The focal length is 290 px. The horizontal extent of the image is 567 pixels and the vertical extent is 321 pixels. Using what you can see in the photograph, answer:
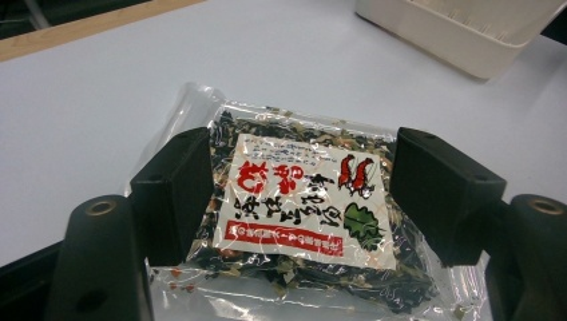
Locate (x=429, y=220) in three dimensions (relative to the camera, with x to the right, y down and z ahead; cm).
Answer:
(4.5, 1.8, 8.9)

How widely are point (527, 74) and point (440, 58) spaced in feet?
0.401

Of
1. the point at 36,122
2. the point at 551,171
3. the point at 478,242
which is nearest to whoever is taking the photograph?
the point at 478,242

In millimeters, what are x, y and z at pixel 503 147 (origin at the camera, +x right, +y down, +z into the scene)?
(223, -13, 291)

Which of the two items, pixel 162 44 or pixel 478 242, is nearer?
pixel 478 242

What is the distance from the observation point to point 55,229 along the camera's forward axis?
0.189 meters

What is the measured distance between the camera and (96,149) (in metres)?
0.231

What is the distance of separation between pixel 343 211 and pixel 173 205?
150mm

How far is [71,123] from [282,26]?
0.270 metres

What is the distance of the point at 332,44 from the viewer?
0.370 m

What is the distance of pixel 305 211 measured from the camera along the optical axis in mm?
202

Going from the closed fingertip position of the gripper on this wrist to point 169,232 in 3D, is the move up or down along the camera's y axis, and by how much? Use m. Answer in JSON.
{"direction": "down", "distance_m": 0.023}

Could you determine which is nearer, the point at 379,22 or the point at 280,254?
the point at 280,254

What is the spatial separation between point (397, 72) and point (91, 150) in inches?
12.95

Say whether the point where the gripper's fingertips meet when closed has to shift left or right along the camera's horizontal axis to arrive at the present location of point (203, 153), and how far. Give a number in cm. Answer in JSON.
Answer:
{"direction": "left", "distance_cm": 3.1}

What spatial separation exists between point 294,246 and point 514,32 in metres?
0.453

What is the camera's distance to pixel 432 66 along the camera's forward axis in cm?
36.7

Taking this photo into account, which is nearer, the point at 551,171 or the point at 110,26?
the point at 551,171

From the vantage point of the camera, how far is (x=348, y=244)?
19.1 centimetres

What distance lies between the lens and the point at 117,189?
0.212 m

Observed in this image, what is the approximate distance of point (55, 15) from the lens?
1437 mm

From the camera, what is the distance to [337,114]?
0.291 m

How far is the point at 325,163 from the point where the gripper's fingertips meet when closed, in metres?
0.128

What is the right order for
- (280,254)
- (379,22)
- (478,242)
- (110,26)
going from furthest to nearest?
(379,22) → (110,26) → (280,254) → (478,242)

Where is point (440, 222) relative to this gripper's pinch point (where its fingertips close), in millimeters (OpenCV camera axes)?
(41, 23, -23)

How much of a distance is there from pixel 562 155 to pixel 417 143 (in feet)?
1.029

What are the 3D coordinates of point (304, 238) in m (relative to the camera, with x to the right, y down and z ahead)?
(0.014, 0.051, 0.189)
